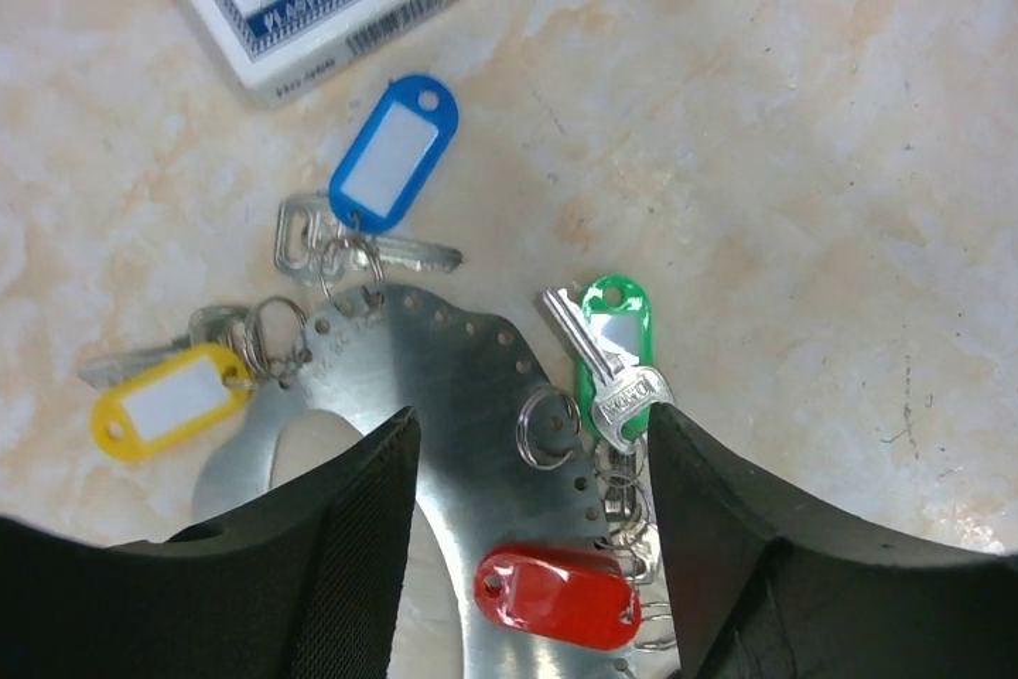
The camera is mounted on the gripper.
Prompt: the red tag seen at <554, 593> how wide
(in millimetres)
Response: I'd say 25 millimetres.

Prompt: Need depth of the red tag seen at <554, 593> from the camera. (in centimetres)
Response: Maybe 17.4 centimetres.

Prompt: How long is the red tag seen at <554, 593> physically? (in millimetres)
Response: around 48 millimetres

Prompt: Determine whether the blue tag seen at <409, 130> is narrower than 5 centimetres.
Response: Yes

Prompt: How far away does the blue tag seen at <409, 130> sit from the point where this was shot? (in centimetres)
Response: That's 17.3 centimetres.

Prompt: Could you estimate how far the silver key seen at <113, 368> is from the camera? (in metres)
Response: The silver key seen at <113, 368> sits about 0.175 metres away.

